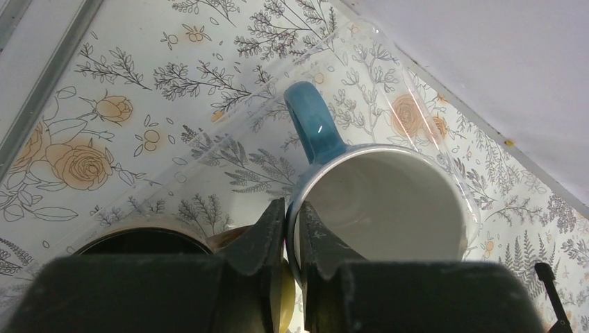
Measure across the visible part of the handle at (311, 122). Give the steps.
True size ≈ 1.8 cm
Edges: (297, 130), (330, 113)
Size in pixels = √((330 - 297)² + (130 - 113)²) = 37 px
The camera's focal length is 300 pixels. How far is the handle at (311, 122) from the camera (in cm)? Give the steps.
Distance from the camera = focal length · true size / size in pixels = 300 · 1.8 / 37 = 14.6 cm
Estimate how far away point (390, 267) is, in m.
0.034
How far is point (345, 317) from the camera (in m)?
0.033
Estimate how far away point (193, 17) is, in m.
0.196
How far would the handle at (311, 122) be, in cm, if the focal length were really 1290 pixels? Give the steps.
Distance from the camera = focal length · true size / size in pixels = 1290 · 1.8 / 37 = 62.8 cm
